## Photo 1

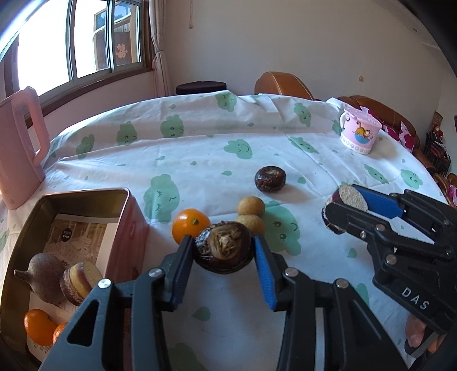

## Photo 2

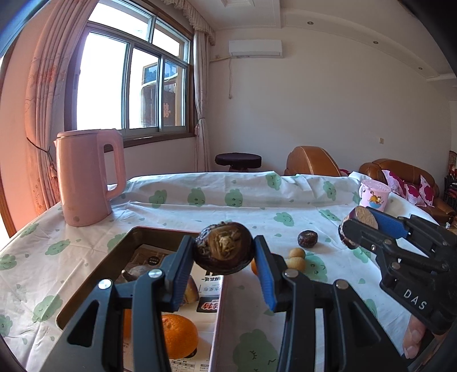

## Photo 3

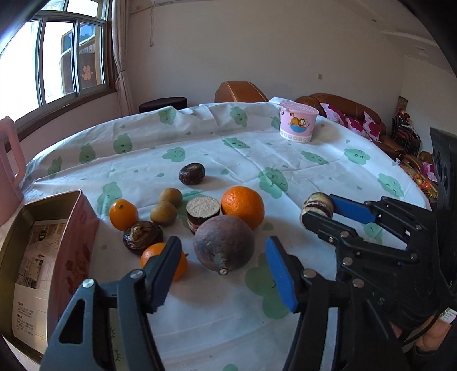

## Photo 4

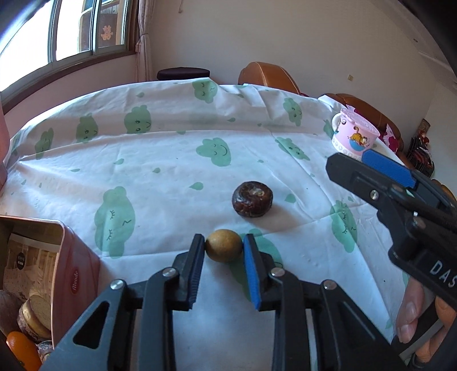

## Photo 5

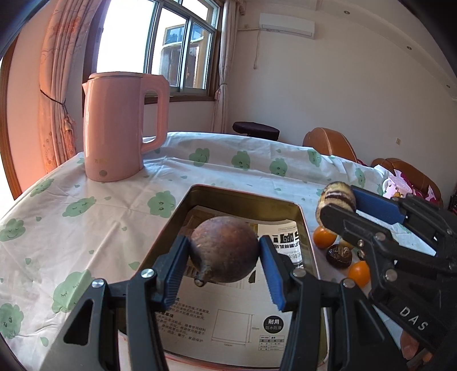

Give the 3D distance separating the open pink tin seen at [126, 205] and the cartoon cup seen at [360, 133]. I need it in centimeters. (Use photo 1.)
The distance of the open pink tin seen at [126, 205] from the cartoon cup seen at [360, 133] is about 42.4 cm.
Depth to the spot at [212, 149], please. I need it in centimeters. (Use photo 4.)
The spot at [212, 149] has a depth from the camera of 22.4 cm.
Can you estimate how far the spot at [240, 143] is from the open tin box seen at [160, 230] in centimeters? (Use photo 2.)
The real-world distance between the open tin box seen at [160, 230] and the spot at [240, 143] is approximately 241.1 cm.
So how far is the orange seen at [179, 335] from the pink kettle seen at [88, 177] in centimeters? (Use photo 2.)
In the real scene, the orange seen at [179, 335] and the pink kettle seen at [88, 177] are separated by 35.8 cm, point to point.
